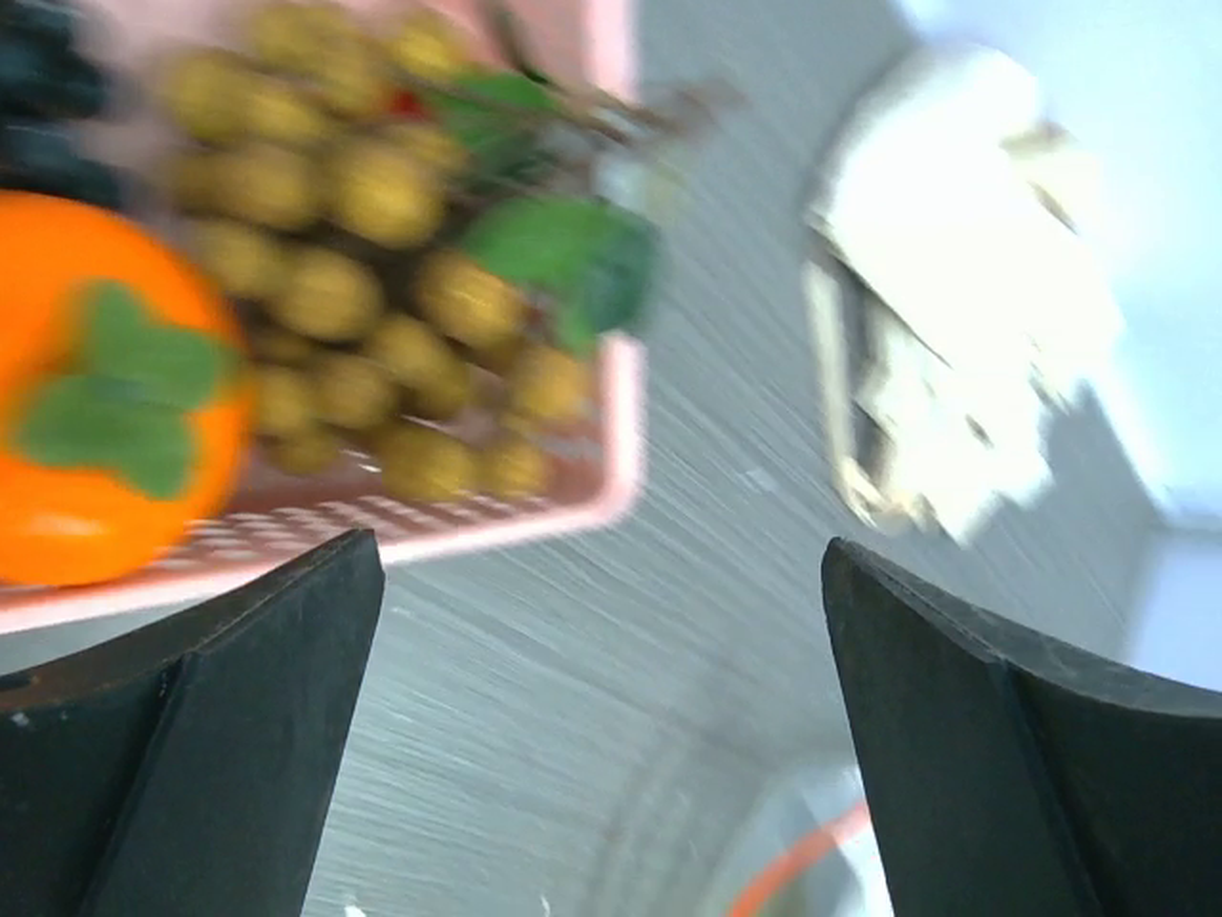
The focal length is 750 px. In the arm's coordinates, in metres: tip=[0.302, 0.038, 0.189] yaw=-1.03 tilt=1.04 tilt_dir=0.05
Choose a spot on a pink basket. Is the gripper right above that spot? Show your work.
Pink basket: at (277, 516)
Spot straight below the gripper: (368, 505)
Error right in the image: about -0.024 m
Error up in the image: about -0.003 m
Image right, in the arm's axes = (cos(yaw), sin(yaw)) = (cos(-1.03), sin(-1.03)) = (0.515, -0.857)
Image up, in the arm's axes = (-sin(yaw), cos(yaw)) = (0.857, 0.515)
Move = error right * image right + error up * image up = -0.024 * (0.515, -0.857) + (-0.003) * (0.857, 0.515) = (-0.015, 0.019) m
Target = tip + move = (0.302, 0.038) + (-0.015, 0.019) = (0.287, 0.057) m
Length of the move = sqrt((-0.015)^2 + 0.019^2) = 0.024 m
Lined up (within 0.02 m)? 0.024 >= 0.02, so no
